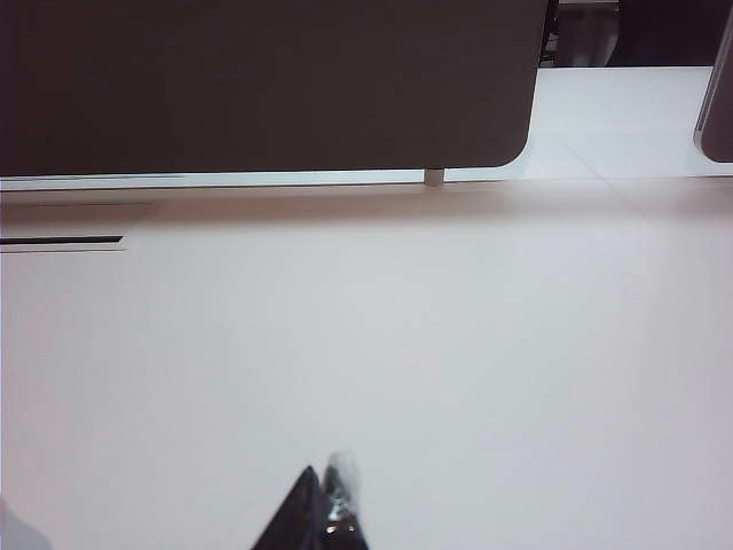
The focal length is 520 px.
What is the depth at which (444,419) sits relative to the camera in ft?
0.99

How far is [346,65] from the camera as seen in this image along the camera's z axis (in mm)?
523

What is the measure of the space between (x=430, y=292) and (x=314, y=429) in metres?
0.16

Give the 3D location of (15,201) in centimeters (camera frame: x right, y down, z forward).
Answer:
(-40.9, -8.3, 59.8)

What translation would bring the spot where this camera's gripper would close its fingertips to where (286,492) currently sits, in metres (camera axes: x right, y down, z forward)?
(-0.034, 0.073, 0.167)

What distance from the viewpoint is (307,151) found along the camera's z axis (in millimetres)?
575

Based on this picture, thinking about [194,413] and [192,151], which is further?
[192,151]

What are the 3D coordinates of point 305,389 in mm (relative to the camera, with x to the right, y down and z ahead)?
(-43, 73, 327)

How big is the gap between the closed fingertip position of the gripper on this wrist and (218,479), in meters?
0.20

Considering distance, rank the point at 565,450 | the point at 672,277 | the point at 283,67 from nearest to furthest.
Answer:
the point at 565,450, the point at 672,277, the point at 283,67

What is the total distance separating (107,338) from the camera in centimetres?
37.5

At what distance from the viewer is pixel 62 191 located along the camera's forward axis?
621mm

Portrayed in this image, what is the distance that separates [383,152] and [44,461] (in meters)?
0.42

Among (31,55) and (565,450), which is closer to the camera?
(565,450)

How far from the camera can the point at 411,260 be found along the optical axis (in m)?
0.47

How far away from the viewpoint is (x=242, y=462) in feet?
0.92

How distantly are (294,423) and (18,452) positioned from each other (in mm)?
151

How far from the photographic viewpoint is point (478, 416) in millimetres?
306

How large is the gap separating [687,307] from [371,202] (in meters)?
0.32

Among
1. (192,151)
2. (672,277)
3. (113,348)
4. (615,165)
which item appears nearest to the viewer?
(113,348)

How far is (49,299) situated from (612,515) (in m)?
0.42

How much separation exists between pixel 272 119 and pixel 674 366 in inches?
16.98

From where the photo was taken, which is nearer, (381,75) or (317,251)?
(317,251)

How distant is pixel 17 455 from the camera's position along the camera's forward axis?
285 mm

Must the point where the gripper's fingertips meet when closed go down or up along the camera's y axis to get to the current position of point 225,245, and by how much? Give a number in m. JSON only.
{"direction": "up", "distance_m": 0.063}

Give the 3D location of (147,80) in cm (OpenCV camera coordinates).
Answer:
(-22.6, -19.2, 52.3)

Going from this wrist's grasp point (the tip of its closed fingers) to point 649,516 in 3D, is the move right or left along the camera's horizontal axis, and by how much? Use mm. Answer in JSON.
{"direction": "right", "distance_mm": 141}
